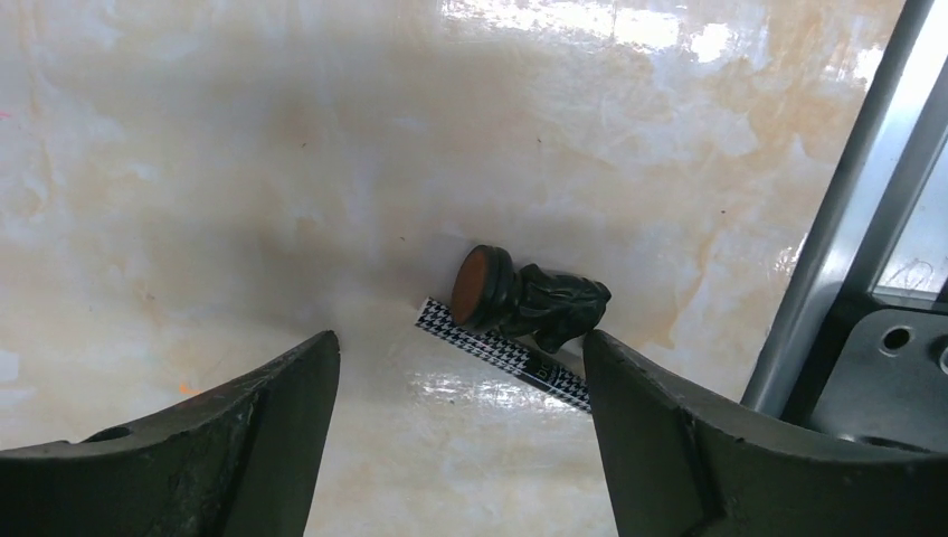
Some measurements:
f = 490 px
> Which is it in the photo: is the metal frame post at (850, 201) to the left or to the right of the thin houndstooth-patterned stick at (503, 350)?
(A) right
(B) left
A
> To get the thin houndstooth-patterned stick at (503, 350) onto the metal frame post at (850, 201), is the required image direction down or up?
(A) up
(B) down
A
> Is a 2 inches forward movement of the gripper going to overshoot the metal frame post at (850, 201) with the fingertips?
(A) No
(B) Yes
B
